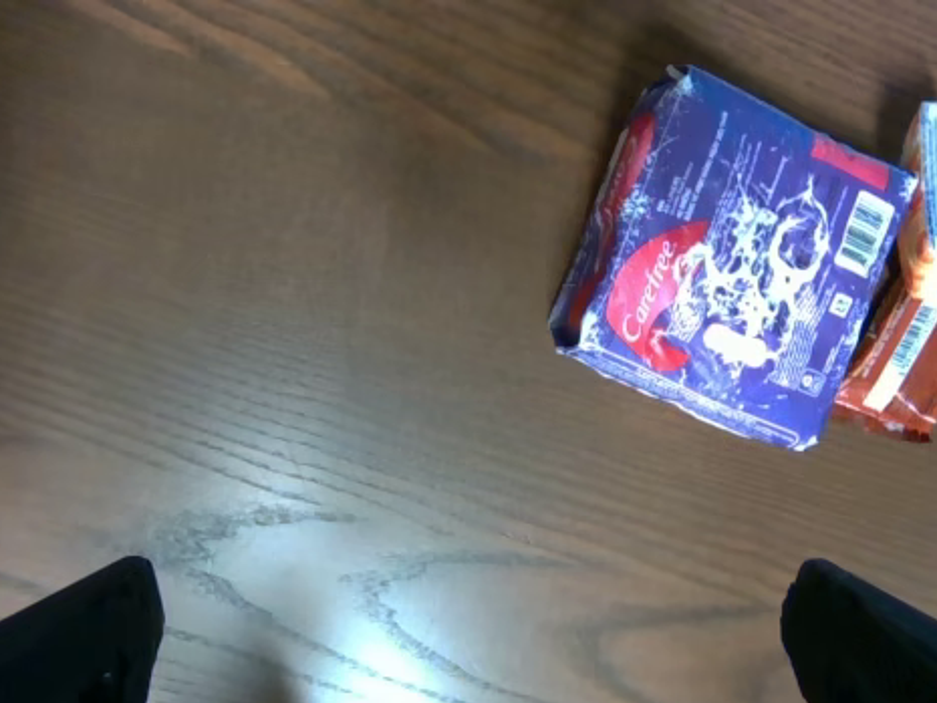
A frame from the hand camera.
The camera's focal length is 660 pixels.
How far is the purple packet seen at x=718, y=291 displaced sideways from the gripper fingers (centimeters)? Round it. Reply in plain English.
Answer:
The TCP must translate sideways to align with the purple packet seen at x=718, y=291, by 10 centimeters right.
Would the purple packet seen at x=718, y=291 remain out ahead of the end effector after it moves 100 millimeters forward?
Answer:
Yes
